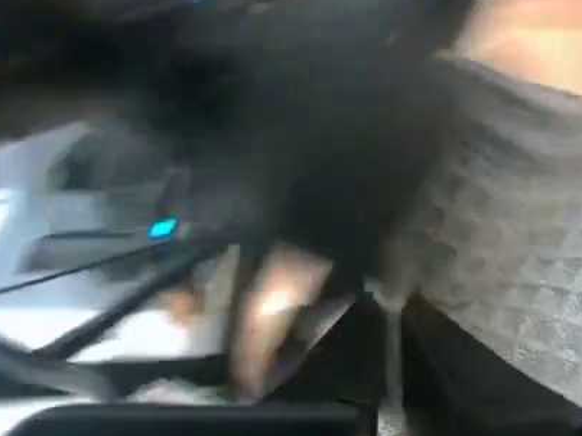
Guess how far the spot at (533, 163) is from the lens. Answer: 0.128 meters.
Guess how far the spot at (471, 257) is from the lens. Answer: 0.128 meters.
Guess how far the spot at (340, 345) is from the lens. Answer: 0.076 meters.
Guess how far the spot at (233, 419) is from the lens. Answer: 0.035 meters.
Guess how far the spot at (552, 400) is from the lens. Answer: 0.057 meters.
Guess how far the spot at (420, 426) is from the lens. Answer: 0.085 meters.
